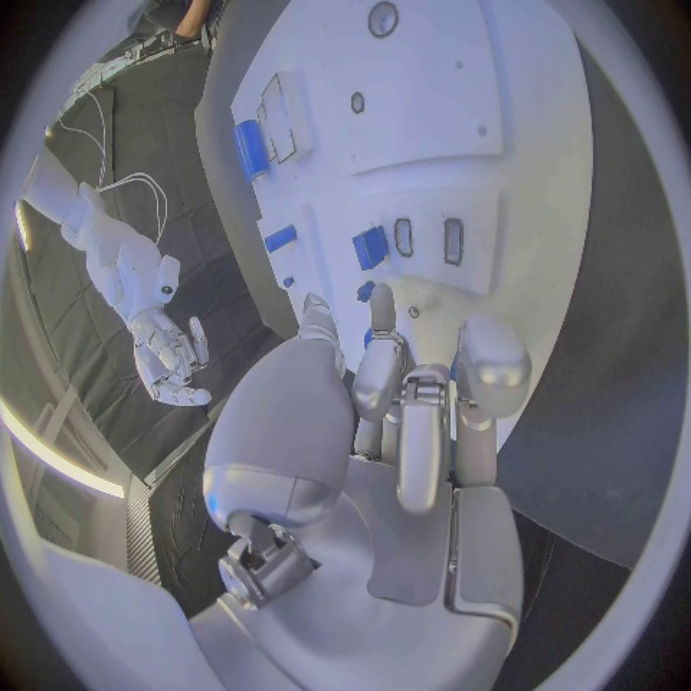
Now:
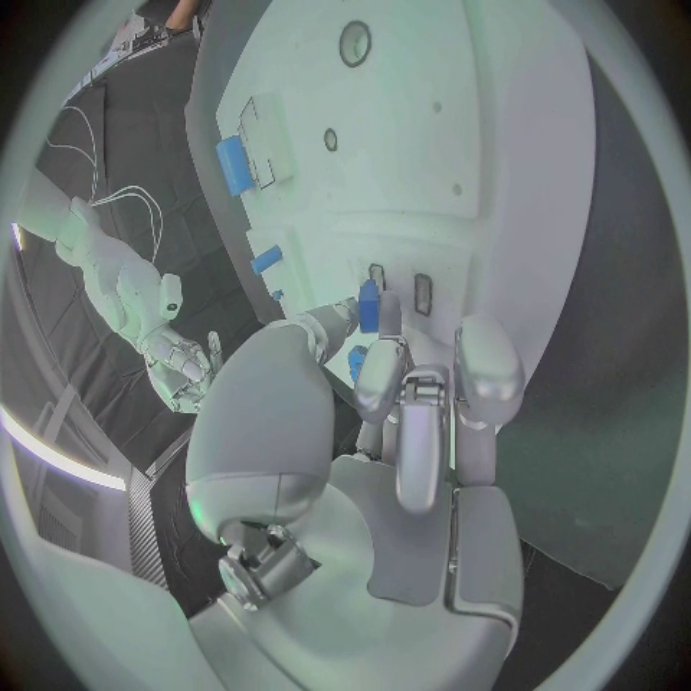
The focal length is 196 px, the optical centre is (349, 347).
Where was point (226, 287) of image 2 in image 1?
[231, 294]
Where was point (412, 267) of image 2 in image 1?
[442, 212]
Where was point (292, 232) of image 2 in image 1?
[309, 208]
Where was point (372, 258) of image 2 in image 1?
[398, 213]
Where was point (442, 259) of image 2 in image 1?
[472, 200]
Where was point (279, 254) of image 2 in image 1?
[294, 233]
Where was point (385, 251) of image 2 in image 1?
[412, 203]
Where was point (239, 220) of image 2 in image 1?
[249, 211]
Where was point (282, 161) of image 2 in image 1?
[304, 133]
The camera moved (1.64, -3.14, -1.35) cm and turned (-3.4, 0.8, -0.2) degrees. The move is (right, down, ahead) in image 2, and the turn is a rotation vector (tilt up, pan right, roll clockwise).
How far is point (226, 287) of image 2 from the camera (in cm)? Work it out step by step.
Same point in image 1: (231, 294)
Lens distortion: too large to triangulate
Estimated depth ≈ 103.6 cm
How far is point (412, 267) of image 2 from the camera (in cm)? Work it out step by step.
Same point in image 1: (442, 212)
Lens distortion: too large to triangulate
Estimated depth ≈ 11.1 cm
